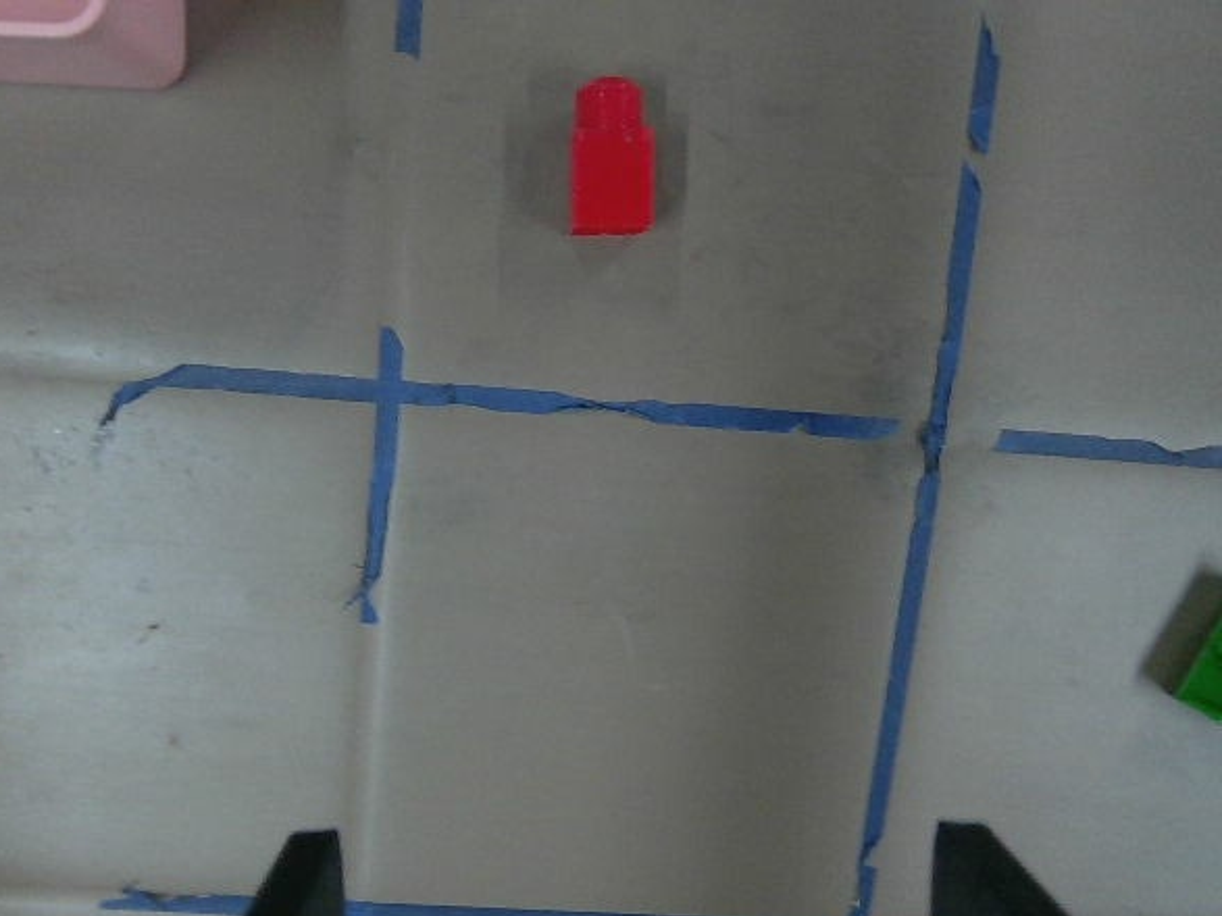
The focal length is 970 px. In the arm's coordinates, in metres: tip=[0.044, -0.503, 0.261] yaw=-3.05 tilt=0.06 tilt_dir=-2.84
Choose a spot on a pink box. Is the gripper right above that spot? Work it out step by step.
Pink box: pixel (90, 42)
Going straight down, the gripper lands at: (555, 571)
Error right in the image ≈ -0.145 m
Error up in the image ≈ 0.188 m
Image right, in the arm's axes = (cos(yaw), sin(yaw)) = (cos(-3.05), sin(-3.05)) = (-0.996, -0.091)
Image up, in the arm's axes = (-sin(yaw), cos(yaw)) = (0.091, -0.996)
Move = error right · image right + error up · image up = -0.145 · (-0.996, -0.091) + 0.188 · (0.091, -0.996) = (0.162, -0.174) m
Goal = tip + move = (0.044, -0.503) + (0.162, -0.174) = (0.206, -0.677) m
Distance to move = √(0.162² + (-0.174)²) = 0.238 m
Lined up (within 0.02 m)? 0.238 ≥ 0.02, so no
